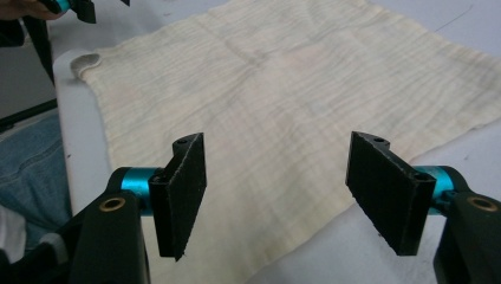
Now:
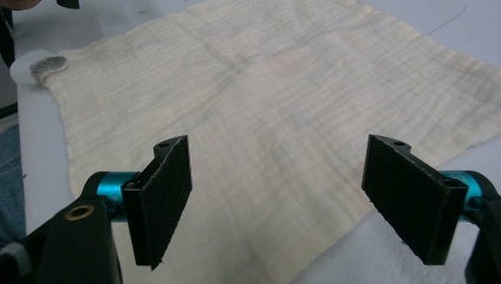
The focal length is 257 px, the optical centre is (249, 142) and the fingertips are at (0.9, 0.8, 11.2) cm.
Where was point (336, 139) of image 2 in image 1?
[348, 122]
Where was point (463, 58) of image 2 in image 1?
[468, 51]
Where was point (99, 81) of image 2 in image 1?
[131, 75]
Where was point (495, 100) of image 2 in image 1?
[497, 87]
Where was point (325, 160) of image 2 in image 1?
[338, 140]
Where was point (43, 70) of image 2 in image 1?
[80, 66]
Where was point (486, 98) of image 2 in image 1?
[488, 86]
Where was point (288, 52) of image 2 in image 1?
[303, 48]
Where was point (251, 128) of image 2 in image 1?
[270, 113]
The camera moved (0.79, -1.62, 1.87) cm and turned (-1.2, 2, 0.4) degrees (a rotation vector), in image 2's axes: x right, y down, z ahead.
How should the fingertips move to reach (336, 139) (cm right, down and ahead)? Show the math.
Match in image 1: (348, 122)
Lens distortion: small
Without the rotation = (348, 122) rotated by (1.2, -2, -0.4) degrees = (338, 116)
Disparity in y = 116 - 139 = -23 px
Pixels from centre = 116 - 142 = -26 px
Depth = (focal length · move down - pixels from centre · move ahead) / disparity = (257 · (-1.62) - (-26) · 1.87) / (-23) = (-416.34 - (-48.62)) / (-23) = -367.72 / (-23) = 16.0 cm
Right of the camera = (x - centre x) · depth / focal length = (336 - 249) · 16.0 / 257 = 5.4 cm
Down from the camera = (y - centre y) · depth / focal length = (139 - 142) · 16.0 / 257 = -0.2 cm
Offset = (right, down, depth) - fingertips = (5.4, -0.2, 16.0) - (0.9, 0.8, 11.2) = (4.5, -1.0, 4.8) cm
Between the fingers? no
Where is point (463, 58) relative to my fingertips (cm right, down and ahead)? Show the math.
Match in image 1: (468, 51)
Lens distortion: small
Without the rotation = (468, 51) rotated by (1.2, -2, -0.4) degrees = (454, 46)
Disparity in y = 46 - 58 = -12 px
Pixels from centre = 46 - 142 = -96 px
Depth = (focal length · move down - pixels from centre · move ahead) / disparity = (257 · (-1.62) - (-96) · 1.87) / (-12) = (-416.34 - (-179.52)) / (-12) = -236.82 / (-12) = 19.7 cm
Right of the camera ≈ 16.6 cm
Down from the camera ≈ -6.5 cm
Offset = (right, down, depth) - fingertips = (16.6, -6.5, 19.7) - (0.9, 0.8, 11.2) = (15.7, -7.3, 8.5) cm
Between the fingers? no
